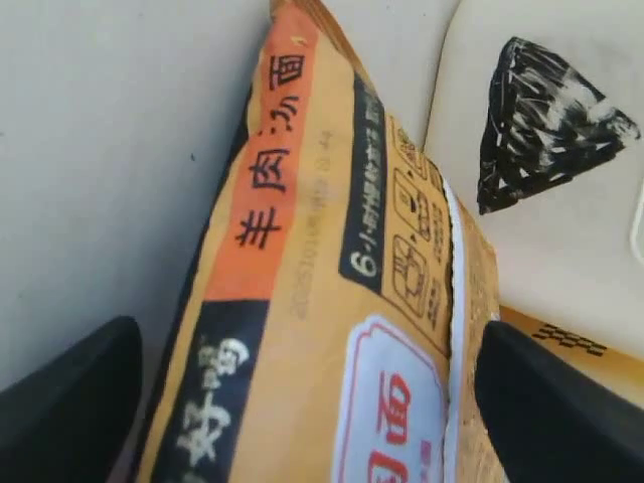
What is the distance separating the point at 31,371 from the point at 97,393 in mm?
38

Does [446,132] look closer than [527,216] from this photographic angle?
No

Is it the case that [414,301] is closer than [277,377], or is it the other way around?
[277,377]

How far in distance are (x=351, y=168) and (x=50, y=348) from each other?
0.261ft

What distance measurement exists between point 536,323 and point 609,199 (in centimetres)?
8.6

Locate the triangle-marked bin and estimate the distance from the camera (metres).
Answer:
[564,231], 0.200 metres

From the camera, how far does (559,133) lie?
19.9 centimetres

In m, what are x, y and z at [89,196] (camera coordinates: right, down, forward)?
(-0.053, -0.005, 0.114)

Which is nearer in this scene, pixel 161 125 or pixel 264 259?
pixel 264 259

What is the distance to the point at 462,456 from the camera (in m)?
0.113

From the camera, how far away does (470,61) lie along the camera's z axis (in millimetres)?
225

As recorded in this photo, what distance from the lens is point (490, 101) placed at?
217 mm

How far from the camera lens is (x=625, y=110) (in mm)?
185

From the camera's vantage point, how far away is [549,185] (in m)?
0.202

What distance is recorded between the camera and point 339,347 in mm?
92

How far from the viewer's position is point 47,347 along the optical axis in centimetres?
11.3

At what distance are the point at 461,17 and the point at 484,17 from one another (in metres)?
0.012

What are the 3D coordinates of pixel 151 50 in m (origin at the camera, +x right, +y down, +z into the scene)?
(-0.040, -0.040, 0.118)
